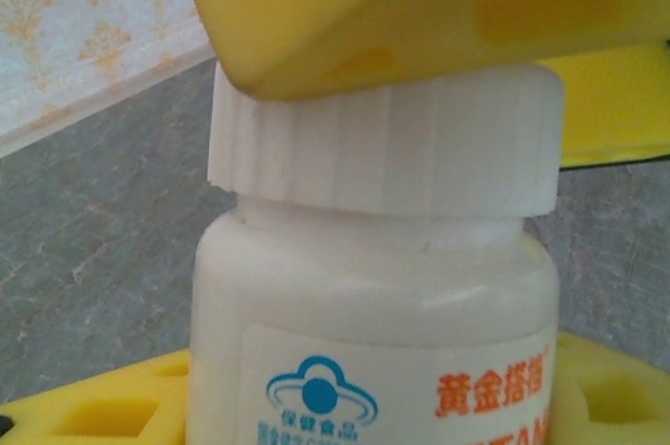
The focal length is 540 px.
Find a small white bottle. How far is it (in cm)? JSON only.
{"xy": [374, 293], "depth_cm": 5.1}
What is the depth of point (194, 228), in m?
0.418
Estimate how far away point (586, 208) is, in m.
0.481
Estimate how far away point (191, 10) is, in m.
0.625
